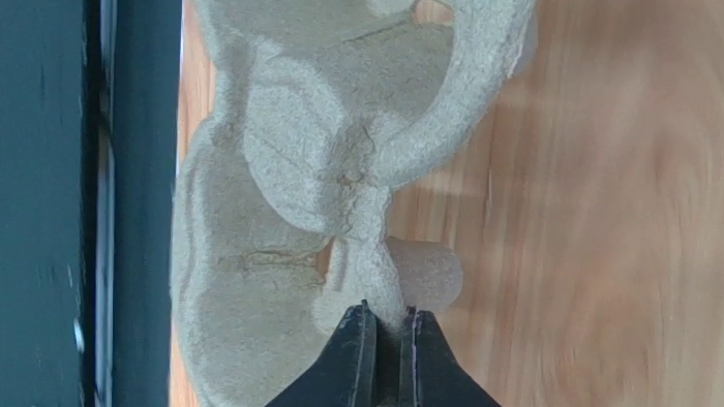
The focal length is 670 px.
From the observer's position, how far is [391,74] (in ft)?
0.461

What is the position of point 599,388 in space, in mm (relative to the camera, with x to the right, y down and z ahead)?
(82, 64, 224)

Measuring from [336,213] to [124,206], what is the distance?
6.13 inches

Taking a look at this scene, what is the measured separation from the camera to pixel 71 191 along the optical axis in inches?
10.49

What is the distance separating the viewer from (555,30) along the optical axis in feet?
0.718

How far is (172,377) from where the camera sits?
0.264 meters

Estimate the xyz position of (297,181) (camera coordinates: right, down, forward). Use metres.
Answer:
(-0.013, -0.004, 0.140)

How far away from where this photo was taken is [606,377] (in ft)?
0.731

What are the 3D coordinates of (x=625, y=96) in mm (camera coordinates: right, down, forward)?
(85, -35, 215)

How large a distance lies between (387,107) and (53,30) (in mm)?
182

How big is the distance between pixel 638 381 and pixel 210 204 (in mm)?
157

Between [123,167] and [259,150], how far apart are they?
0.138 m

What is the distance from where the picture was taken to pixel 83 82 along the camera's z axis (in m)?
0.262

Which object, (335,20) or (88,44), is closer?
(335,20)

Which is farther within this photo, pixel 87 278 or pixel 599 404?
pixel 87 278

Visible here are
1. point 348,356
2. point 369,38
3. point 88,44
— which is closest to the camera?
point 348,356

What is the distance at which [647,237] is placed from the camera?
216 mm

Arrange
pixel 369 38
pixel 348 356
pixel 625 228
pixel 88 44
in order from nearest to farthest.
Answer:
pixel 348 356 < pixel 369 38 < pixel 625 228 < pixel 88 44

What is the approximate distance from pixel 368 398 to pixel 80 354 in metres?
0.214

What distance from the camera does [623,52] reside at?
214 mm

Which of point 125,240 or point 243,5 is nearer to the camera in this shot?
point 243,5

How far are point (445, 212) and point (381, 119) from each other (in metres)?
0.103

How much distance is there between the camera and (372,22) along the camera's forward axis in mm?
154
